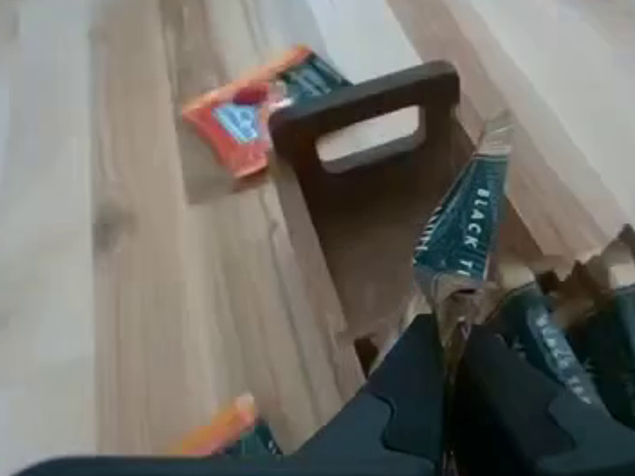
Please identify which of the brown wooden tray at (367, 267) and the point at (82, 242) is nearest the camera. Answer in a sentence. The brown wooden tray at (367, 267) is nearer the lens.
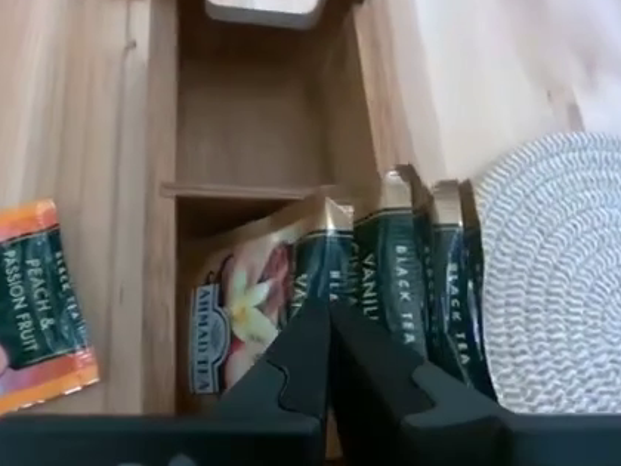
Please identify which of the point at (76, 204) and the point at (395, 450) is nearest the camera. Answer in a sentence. The point at (395, 450) is nearer the lens.
